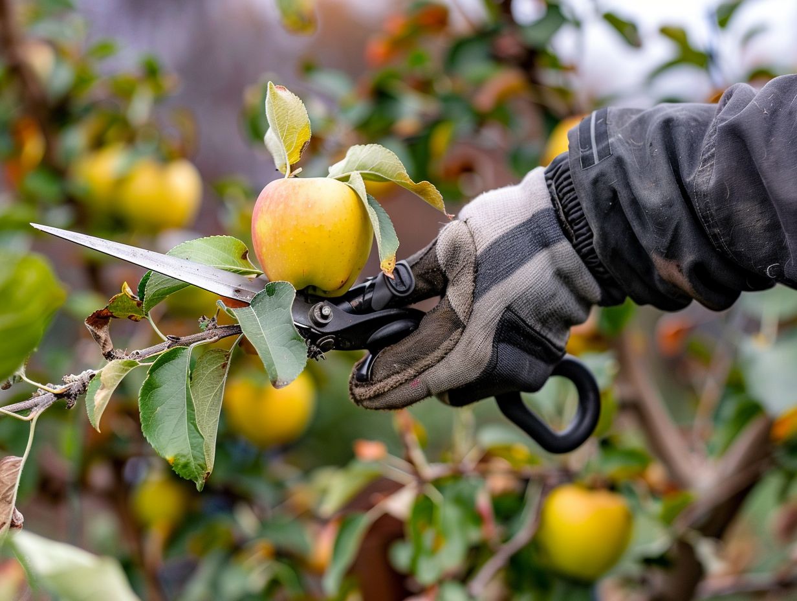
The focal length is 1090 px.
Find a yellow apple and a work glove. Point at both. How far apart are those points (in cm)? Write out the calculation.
Yellow apple: pixel (311, 233), depth ≈ 54.3 cm
Work glove: pixel (488, 304), depth ≈ 58.7 cm
Difference in the image plane ≈ 9.8 cm
Depth difference = 58.7 - 54.3 = 4.4 cm
Straight-line distance = sqrt(difference in the image plane^2 + depth difference^2) = sqrt(9.8^2 + 4.4^2) = 10.7 cm
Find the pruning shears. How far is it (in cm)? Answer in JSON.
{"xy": [361, 327], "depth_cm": 57.1}
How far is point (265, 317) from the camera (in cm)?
51.4
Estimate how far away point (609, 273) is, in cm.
61.6
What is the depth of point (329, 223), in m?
0.545
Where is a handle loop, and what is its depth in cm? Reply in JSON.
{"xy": [574, 425], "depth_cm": 63.7}
